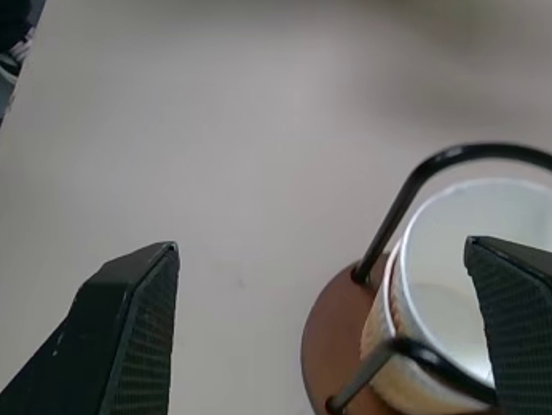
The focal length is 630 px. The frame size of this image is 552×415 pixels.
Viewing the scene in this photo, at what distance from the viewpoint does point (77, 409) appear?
0.064 m

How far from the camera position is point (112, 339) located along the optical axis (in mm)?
72

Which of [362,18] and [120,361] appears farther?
[362,18]

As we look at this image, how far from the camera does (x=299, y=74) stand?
0.377 meters

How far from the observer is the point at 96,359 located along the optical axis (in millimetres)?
70

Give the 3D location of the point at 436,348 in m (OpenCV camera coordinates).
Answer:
(0.046, 0.040, 0.184)

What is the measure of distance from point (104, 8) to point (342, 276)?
0.731 feet

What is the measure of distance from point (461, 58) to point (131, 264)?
1.161 feet

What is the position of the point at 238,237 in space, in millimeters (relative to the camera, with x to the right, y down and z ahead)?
(-20, 15, 325)

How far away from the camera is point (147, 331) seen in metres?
0.081

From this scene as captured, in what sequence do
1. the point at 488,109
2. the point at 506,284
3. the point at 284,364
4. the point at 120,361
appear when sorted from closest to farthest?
the point at 120,361
the point at 506,284
the point at 284,364
the point at 488,109

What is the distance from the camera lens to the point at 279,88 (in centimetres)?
37.1

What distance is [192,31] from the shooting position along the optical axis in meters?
0.383

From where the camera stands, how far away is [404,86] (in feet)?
1.258

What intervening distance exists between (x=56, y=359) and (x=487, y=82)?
369mm

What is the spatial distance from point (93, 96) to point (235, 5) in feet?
0.362

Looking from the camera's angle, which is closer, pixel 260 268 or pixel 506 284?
pixel 506 284

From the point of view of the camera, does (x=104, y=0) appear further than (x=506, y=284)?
Yes

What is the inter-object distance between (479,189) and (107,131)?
20.9cm

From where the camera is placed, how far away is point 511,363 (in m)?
0.092

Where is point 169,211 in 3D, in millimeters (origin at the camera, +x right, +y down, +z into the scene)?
(-55, 2, 326)

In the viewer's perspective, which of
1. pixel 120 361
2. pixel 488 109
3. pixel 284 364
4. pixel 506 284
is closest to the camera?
pixel 120 361

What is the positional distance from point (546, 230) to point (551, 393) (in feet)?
0.507
